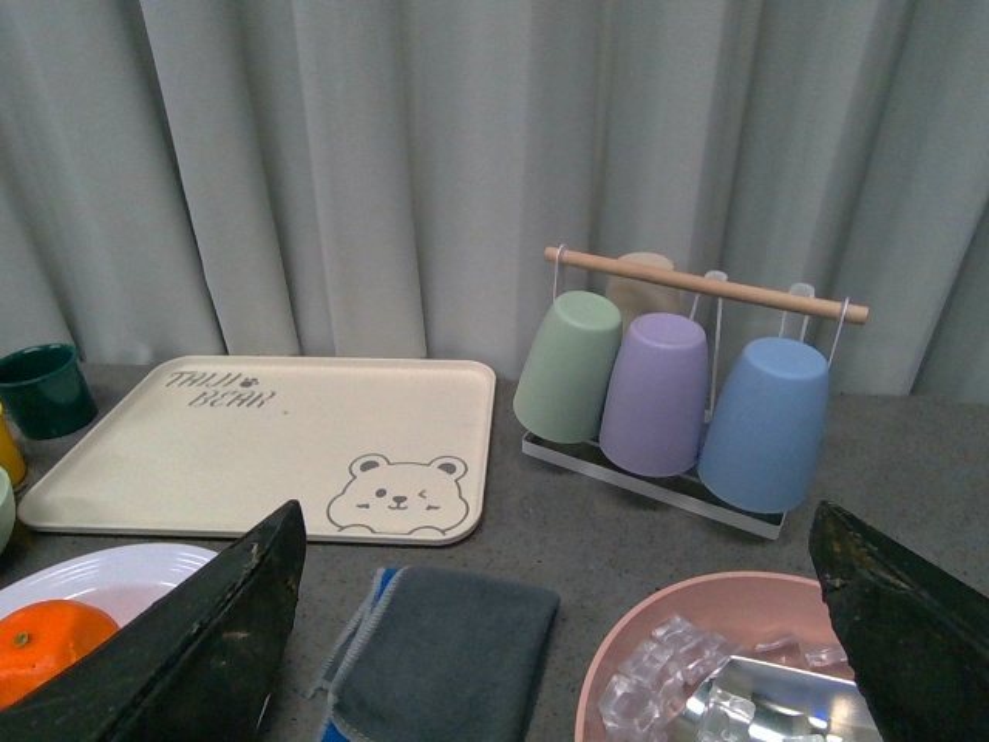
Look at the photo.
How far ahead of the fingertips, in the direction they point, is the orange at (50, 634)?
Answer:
148 millimeters forward.
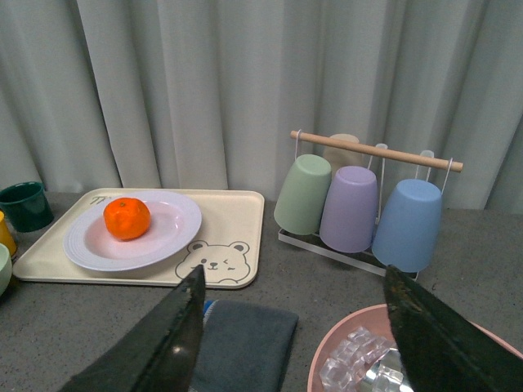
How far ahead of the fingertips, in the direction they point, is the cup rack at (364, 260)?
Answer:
316 millimeters forward.
